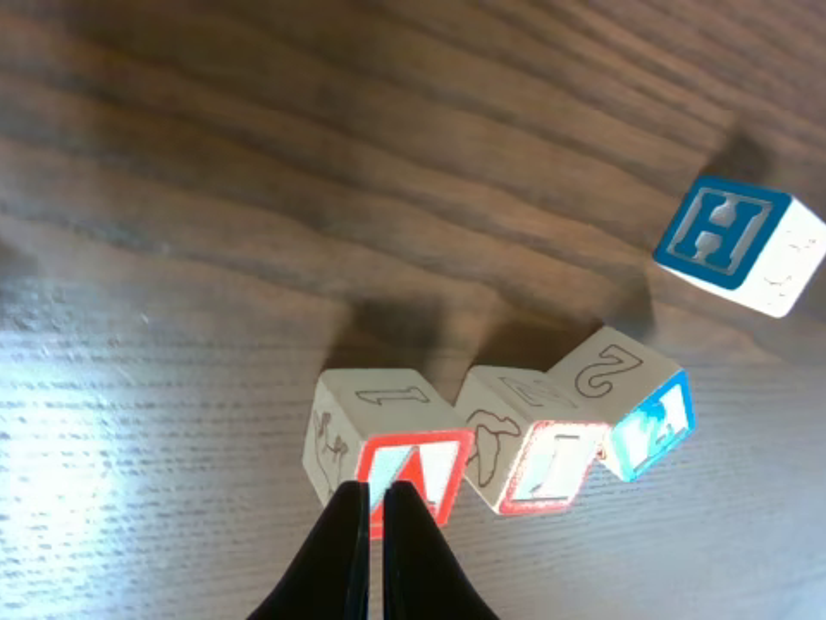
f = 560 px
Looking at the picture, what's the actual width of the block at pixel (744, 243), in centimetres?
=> 4.2 cm
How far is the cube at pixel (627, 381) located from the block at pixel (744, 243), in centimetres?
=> 5.0 cm
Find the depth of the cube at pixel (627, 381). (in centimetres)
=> 16.3 cm
